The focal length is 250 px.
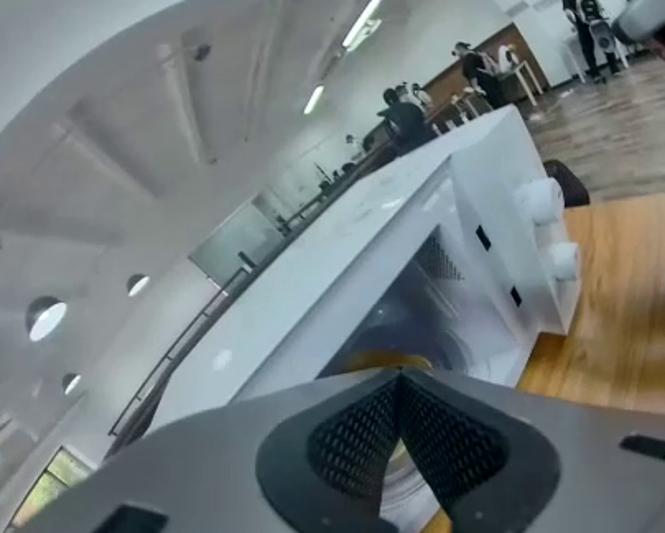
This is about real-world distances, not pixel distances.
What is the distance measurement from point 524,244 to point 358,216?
15.2cm

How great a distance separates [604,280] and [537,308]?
128 mm

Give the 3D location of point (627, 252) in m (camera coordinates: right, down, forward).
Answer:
(0.378, -0.012, 0.182)

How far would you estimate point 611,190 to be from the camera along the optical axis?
854 mm

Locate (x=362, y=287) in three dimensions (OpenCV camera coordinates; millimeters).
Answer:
(17, 12, 143)

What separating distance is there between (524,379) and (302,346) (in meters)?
0.262

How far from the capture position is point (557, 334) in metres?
0.217

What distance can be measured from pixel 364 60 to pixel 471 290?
5.446 meters

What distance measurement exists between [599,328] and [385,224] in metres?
0.279

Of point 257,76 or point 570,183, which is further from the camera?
point 257,76

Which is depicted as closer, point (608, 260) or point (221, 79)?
point (608, 260)

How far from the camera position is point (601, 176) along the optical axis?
96.0 centimetres

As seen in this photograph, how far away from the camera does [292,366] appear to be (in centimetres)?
12.9

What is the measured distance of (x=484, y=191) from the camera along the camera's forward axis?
163mm

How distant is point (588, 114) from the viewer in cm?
141.1

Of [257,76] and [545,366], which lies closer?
[545,366]

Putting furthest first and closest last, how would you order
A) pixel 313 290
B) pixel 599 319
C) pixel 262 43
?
1. pixel 262 43
2. pixel 599 319
3. pixel 313 290

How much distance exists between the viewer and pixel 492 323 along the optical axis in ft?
0.711

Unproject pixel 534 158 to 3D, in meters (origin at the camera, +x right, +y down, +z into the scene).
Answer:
(0.174, -0.097, 0.161)

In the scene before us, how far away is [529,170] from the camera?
0.523ft

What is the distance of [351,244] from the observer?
0.549 ft

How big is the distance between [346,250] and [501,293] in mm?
153

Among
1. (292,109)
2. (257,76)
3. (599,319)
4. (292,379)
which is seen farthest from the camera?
(292,109)
